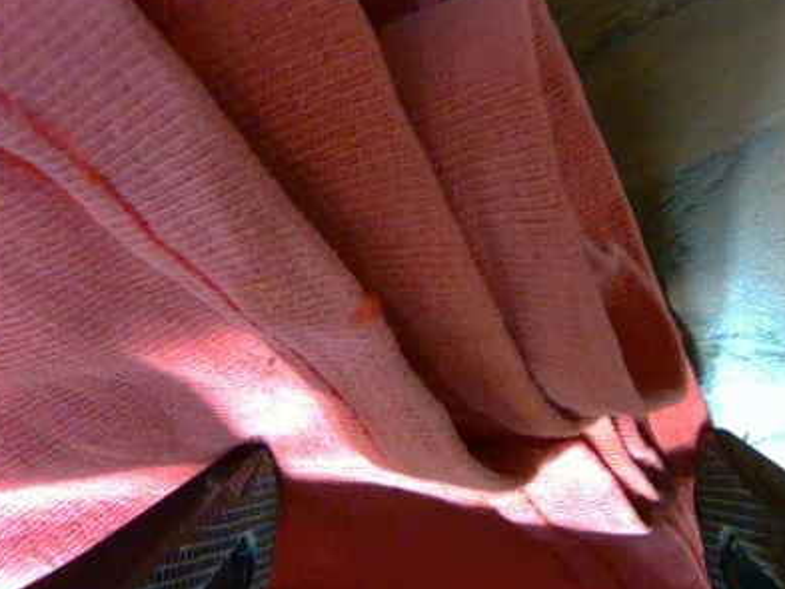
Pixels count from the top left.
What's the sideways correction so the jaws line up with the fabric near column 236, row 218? left by 2.3 centimeters
